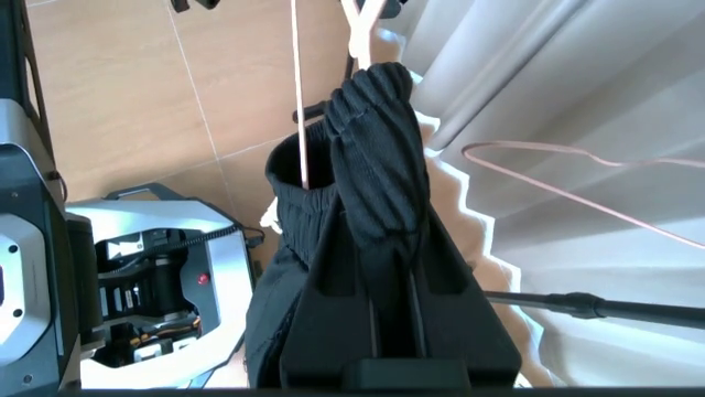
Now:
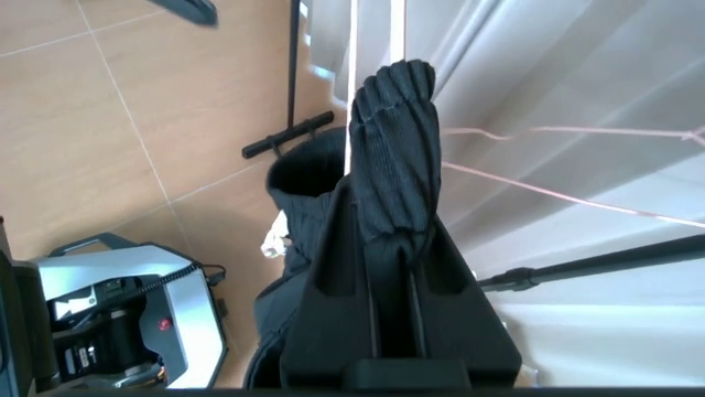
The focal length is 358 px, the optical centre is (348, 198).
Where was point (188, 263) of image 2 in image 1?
[230, 223]
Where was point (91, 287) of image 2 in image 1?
[140, 233]
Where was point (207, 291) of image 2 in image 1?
[245, 253]
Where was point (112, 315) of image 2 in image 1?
[157, 263]
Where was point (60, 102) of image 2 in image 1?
[123, 46]
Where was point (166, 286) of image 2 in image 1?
[208, 243]
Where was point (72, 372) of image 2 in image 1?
[119, 309]
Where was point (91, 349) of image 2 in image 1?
[136, 291]
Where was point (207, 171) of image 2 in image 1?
[257, 131]
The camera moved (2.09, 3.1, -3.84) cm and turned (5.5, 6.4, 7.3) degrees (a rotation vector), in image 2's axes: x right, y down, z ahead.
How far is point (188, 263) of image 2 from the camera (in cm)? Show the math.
Same point in image 1: (230, 223)
Lens distortion: small
Without the rotation = (230, 223) rotated by (-5.5, -6.4, -7.3) degrees = (189, 278)
Parallax in y = 278 − 263 = 15 px
Pixels from centre = 278 − 198 = 80 px
Depth = (focal length × move down − pixels from centre × move ahead) ÷ parallax = (358 × 3.1 − 80 × (-3.84)) ÷ 15 = (1109.8 − (-307.2)) ÷ 15 = 1417 ÷ 15 = 94.5 cm
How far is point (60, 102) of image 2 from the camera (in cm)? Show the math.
Same point in image 1: (123, 46)
Lens distortion: small
Without the rotation = (123, 46) rotated by (-5.5, -6.4, -7.3) degrees = (55, 108)
Parallax in y = 108 − 102 = 6 px, too small to triangulate
Depth ≈ 127.2 cm
